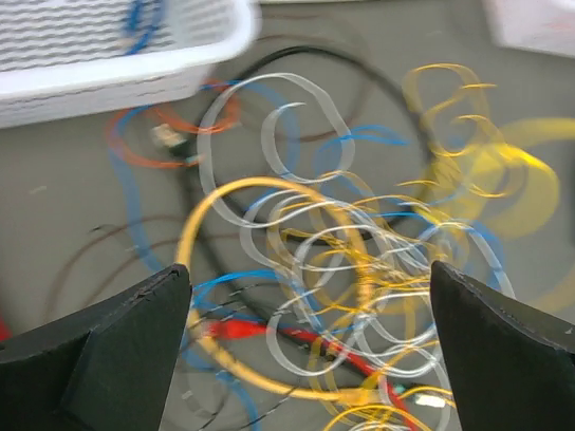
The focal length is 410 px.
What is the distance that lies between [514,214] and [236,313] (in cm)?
30.8

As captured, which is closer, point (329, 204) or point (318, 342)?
point (318, 342)

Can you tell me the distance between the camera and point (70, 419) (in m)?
0.078

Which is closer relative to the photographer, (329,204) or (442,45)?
(329,204)

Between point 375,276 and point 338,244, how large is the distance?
4.3 centimetres

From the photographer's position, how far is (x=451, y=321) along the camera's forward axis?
0.122 meters

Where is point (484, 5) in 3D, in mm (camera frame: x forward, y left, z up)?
(518, -253, 270)

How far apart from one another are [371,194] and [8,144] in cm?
30.8

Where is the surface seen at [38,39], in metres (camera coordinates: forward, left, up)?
(0.360, 0.212, 0.150)

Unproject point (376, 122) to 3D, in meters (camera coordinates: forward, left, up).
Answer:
(0.423, -0.092, 0.096)

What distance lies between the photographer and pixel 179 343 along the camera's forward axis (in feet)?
0.456

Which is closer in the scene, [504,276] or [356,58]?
[504,276]

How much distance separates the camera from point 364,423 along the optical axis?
0.323 metres

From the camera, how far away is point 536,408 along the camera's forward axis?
0.076m

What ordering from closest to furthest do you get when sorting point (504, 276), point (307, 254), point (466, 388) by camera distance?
point (466, 388) < point (307, 254) < point (504, 276)

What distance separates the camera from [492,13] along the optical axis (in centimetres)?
50.9

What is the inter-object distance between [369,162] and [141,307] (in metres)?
0.329

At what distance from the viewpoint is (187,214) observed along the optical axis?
347 mm

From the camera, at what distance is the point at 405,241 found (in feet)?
1.261

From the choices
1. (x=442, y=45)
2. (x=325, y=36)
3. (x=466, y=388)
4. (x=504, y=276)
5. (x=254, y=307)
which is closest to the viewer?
(x=466, y=388)

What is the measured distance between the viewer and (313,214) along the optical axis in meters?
0.370

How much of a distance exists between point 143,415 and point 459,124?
1.430ft

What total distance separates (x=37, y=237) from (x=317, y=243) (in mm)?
220
